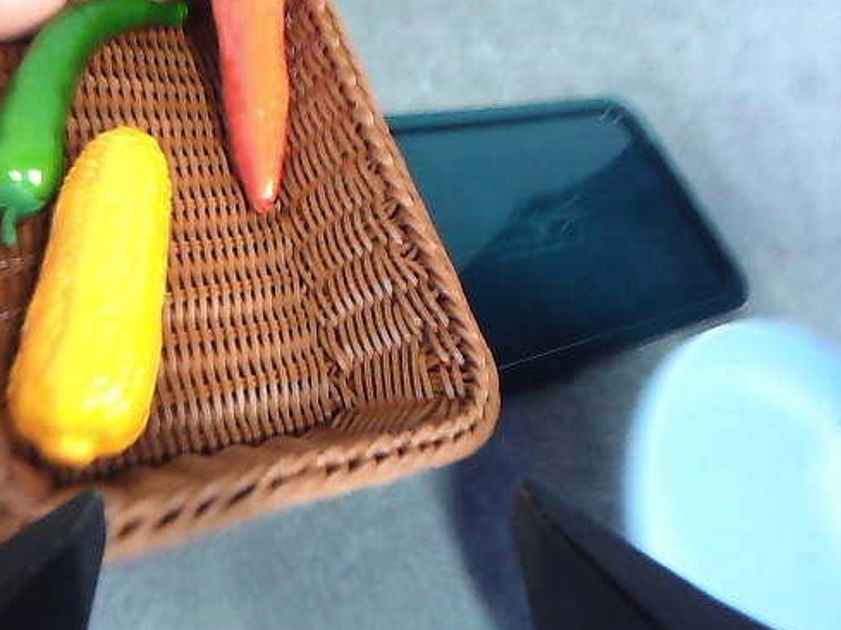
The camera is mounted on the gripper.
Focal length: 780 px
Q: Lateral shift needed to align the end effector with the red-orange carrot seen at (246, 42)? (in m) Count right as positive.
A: -0.031
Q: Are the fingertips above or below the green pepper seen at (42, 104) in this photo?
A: below
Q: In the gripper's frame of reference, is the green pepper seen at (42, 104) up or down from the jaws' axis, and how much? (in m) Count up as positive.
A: 0.042
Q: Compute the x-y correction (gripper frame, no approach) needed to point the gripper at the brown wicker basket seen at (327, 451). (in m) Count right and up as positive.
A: [0.004, -0.060]
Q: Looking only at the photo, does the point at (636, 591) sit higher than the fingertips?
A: no
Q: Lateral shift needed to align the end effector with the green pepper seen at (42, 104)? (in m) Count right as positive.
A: -0.107
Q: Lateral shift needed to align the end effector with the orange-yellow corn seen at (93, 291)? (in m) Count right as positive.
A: -0.074
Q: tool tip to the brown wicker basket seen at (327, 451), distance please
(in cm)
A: 13.5
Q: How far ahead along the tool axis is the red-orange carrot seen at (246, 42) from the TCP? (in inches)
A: 10.6
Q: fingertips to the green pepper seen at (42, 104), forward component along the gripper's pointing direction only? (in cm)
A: 21.2
